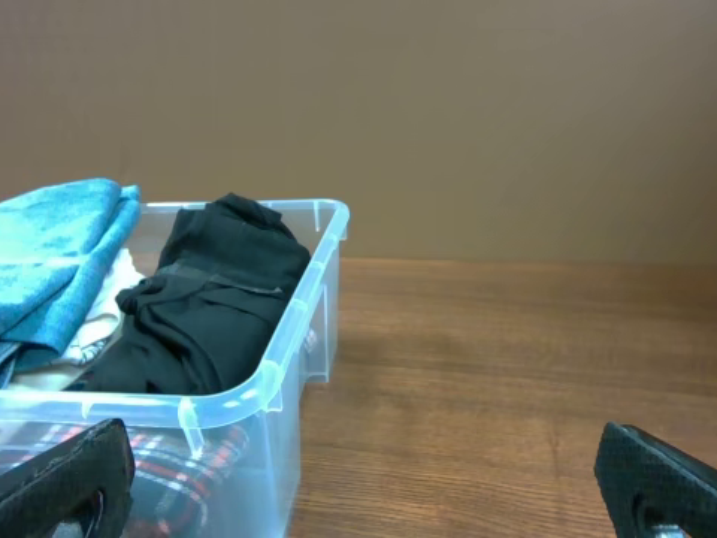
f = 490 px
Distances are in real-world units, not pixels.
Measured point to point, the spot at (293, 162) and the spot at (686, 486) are 58 centimeters apart.
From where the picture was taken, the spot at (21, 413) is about 21 centimeters away.
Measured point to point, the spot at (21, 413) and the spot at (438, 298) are 40 centimeters apart.
